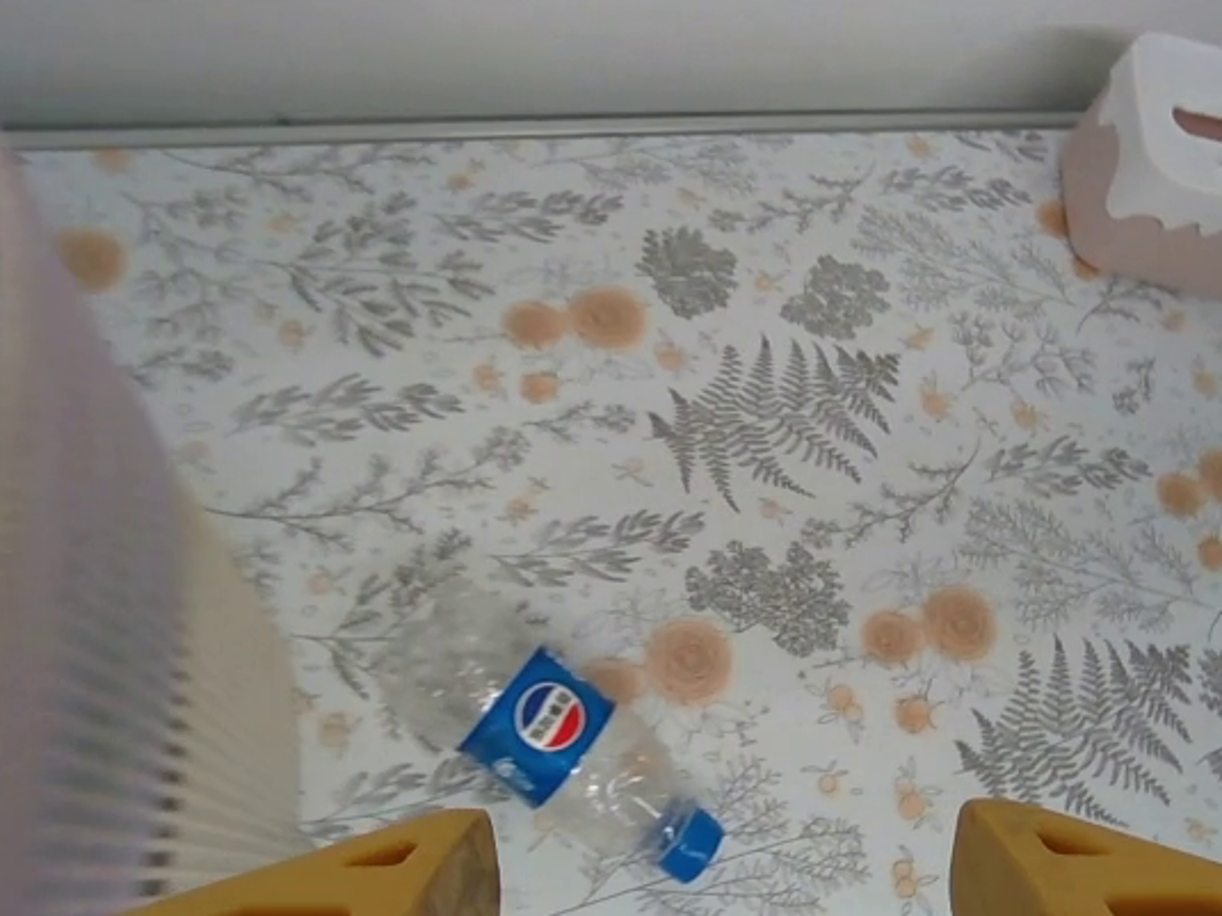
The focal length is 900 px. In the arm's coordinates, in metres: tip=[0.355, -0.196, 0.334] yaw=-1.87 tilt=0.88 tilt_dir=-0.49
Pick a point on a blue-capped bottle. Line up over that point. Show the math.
Blue-capped bottle: at (569, 743)
Going straight down, the gripper lands at: (562, 895)
Error right in the image ≈ -0.003 m
Error up in the image ≈ 0.056 m
Image right, in the arm's axes = (cos(yaw), sin(yaw)) = (cos(-1.87), sin(-1.87)) = (-0.295, -0.956)
Image up, in the arm's axes = (-sin(yaw), cos(yaw)) = (0.956, -0.295)
Move = error right * image right + error up * image up = -0.003 * (-0.295, -0.956) + 0.056 * (0.956, -0.295) = (0.054, -0.014) m
Goal = tip + move = (0.355, -0.196) + (0.054, -0.014) = (0.409, -0.210) m
Length of the move = sqrt(0.054^2 + (-0.014)^2) = 0.056 m
Lined up already (within 0.02 m)? 0.056 >= 0.02, so no
